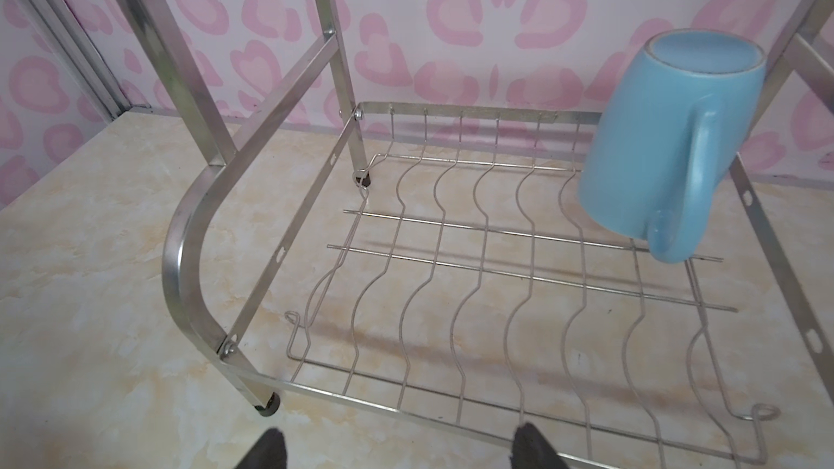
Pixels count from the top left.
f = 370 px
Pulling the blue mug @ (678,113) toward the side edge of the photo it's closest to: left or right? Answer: right
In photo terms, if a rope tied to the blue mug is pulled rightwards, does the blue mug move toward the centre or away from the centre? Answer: away from the centre
